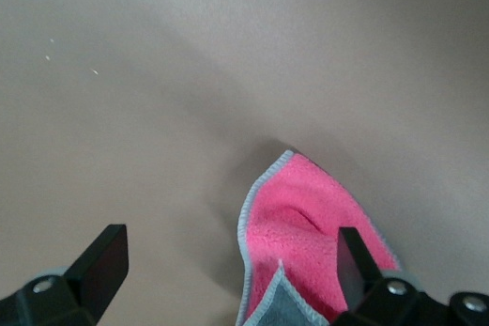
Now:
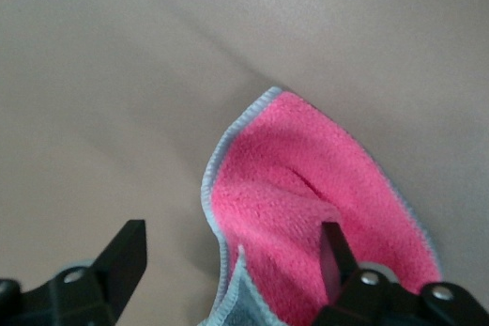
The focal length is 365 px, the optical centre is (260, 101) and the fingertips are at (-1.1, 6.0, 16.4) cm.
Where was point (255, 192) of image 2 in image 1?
[279, 229]
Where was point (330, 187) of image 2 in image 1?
[327, 224]
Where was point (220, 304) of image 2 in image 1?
[252, 310]
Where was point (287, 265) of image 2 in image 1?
[301, 283]
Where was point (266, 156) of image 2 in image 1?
[280, 201]
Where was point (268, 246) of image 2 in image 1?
[287, 269]
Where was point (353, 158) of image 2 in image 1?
[344, 202]
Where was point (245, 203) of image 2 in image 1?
[272, 237]
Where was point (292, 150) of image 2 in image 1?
[299, 197]
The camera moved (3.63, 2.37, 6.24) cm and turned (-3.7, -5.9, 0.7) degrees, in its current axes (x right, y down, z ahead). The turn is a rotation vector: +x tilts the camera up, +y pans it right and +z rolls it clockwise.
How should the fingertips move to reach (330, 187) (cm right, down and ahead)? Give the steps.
Match in image 1: (327, 224)
Lens distortion: small
Without the rotation = (327, 224) rotated by (3.7, 5.9, -0.7) degrees = (366, 200)
Parallax in x = 366 - 330 = 36 px
Pixels from centre = 366 - 260 = 106 px
Depth = (focal length · move right - pixels from centre · move ahead) / parallax = (365 · 3.63 - 106 · 6.24) / 36 = (1324.95 - 661.44) / 36 = 663.51 / 36 = 18.4 cm
Right of the camera = (x - centre x) · depth / focal length = (330 - 260) · 18.4 / 365 = 3.5 cm
Down from the camera = (y - centre y) · depth / focal length = (187 - 101) · 18.4 / 365 = 4.3 cm
Offset = (right, down, depth) - fingertips = (3.5, 4.3, 18.4) - (-1.1, 6.0, 16.4) = (4.6, -1.7, 2.0) cm
Would closing now pinch that exact spot? no
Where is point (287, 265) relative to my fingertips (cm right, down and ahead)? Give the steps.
Match in image 1: (301, 283)
Lens distortion: small
Without the rotation = (301, 283) rotated by (3.7, 5.9, -0.7) degrees = (340, 257)
Parallax in x = 340 - 287 = 53 px
Pixels from centre = 340 - 260 = 80 px
Depth = (focal length · move right - pixels from centre · move ahead) / parallax = (365 · 3.63 - 80 · 6.24) / 53 = (1324.95 - 499.2) / 53 = 825.75 / 53 = 15.6 cm
Right of the camera = (x - centre x) · depth / focal length = (287 - 260) · 15.6 / 365 = 1.2 cm
Down from the camera = (y - centre y) · depth / focal length = (265 - 101) · 15.6 / 365 = 7.0 cm
Offset = (right, down, depth) - fingertips = (1.2, 7.0, 15.6) - (-1.1, 6.0, 16.4) = (2.3, 1.0, -0.8) cm
Would closing now pinch that exact spot? maybe
